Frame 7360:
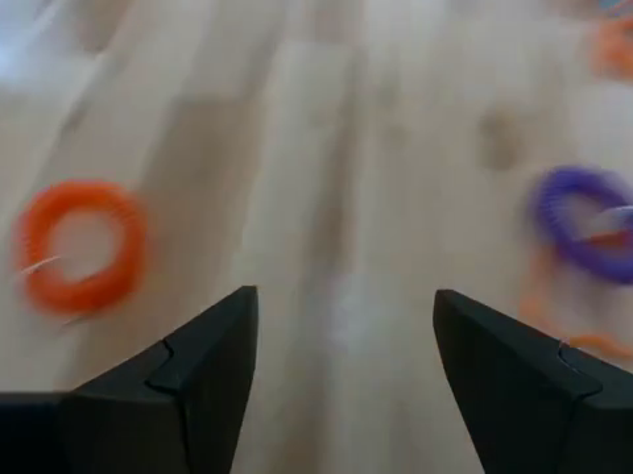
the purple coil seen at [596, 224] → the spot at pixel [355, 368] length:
11.4 cm
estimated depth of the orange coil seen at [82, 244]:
15.7 cm
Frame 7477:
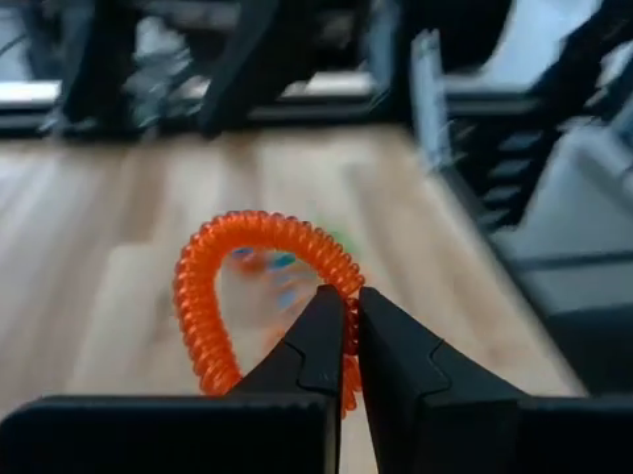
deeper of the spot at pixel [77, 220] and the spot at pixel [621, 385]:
The spot at pixel [77, 220]
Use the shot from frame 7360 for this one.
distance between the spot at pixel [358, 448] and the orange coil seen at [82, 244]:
12.1 cm
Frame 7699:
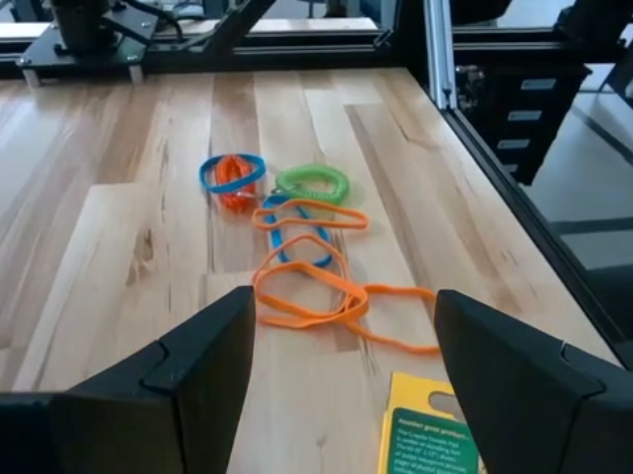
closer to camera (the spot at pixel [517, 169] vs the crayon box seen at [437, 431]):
The crayon box seen at [437, 431]
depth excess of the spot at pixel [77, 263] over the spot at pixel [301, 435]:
7.1 cm
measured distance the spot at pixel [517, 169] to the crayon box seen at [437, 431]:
53.2 cm
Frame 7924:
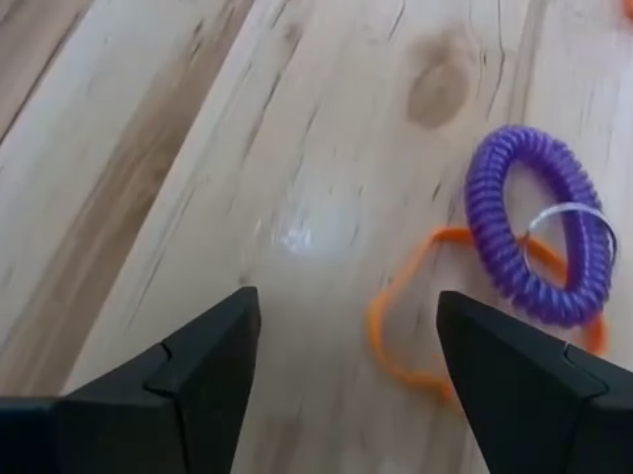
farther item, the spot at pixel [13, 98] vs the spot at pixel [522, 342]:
The spot at pixel [13, 98]
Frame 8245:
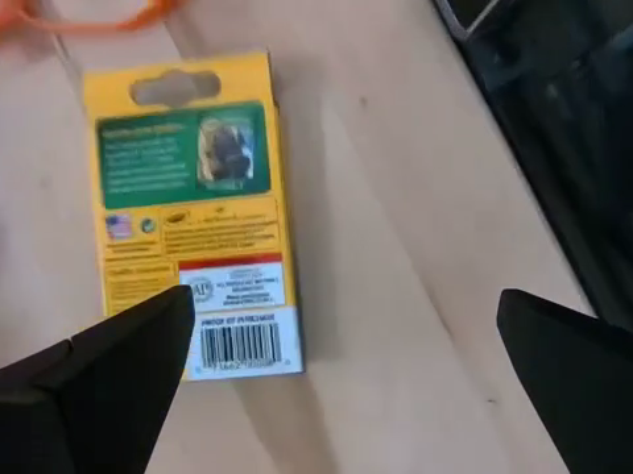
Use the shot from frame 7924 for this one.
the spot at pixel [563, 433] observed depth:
6.1 cm
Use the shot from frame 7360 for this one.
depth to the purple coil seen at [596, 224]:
17.0 cm
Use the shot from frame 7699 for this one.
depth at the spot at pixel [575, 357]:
7.0 cm
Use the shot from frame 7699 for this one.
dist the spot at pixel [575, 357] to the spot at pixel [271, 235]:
23.5 cm
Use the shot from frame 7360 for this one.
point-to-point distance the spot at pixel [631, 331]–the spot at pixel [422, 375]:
7.7 cm
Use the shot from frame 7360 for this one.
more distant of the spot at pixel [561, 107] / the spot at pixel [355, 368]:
The spot at pixel [561, 107]
